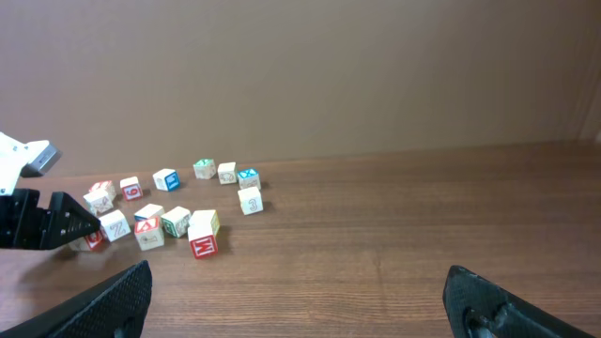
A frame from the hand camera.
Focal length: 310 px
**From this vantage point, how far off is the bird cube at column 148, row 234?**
0.403 meters

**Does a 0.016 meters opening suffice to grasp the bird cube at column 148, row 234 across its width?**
no

